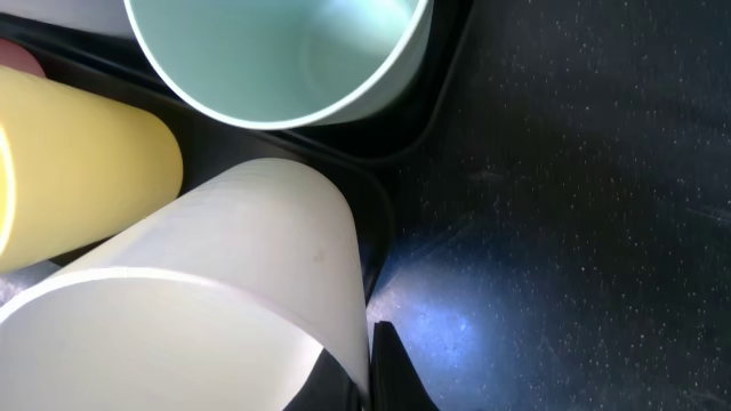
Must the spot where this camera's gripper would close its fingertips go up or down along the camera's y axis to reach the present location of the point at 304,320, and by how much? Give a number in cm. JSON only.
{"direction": "up", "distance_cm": 1.6}

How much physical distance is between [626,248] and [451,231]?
0.232 feet

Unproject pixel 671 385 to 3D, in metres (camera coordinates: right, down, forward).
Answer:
(0.129, 0.074, 0.156)

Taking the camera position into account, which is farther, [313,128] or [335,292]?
[313,128]

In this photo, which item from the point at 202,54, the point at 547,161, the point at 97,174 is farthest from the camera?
the point at 547,161

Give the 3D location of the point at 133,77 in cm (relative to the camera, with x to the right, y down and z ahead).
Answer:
(-11.5, -6.6, 18.6)

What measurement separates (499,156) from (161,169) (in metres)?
0.15

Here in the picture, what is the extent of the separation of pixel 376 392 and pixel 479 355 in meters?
0.12

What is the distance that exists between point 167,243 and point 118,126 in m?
0.11

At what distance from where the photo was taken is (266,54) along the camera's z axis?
13.9 cm

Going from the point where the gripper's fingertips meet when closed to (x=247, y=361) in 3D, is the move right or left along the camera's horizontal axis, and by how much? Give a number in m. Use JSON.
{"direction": "left", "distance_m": 0.035}

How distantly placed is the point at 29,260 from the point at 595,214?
0.21m

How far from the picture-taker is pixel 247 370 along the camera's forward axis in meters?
0.11

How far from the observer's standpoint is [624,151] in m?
0.15

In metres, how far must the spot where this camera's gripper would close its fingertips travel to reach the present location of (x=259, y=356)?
0.04

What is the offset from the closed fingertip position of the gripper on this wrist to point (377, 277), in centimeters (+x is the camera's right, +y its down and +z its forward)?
(0.6, -0.2, 7.8)

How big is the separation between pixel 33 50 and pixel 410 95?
0.656 ft

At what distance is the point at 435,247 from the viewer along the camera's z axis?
0.17 m

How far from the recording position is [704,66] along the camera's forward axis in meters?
0.14

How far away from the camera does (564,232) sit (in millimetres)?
157

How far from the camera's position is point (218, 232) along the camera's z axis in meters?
0.07

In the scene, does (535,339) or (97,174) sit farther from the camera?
(535,339)

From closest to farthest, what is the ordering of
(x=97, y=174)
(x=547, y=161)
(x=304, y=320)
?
(x=304, y=320)
(x=97, y=174)
(x=547, y=161)

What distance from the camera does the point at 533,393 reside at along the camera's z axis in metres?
0.17

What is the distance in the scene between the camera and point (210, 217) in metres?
0.08

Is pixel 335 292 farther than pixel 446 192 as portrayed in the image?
No

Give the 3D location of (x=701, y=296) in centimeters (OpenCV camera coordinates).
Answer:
(13.6, 3.5, 14.9)
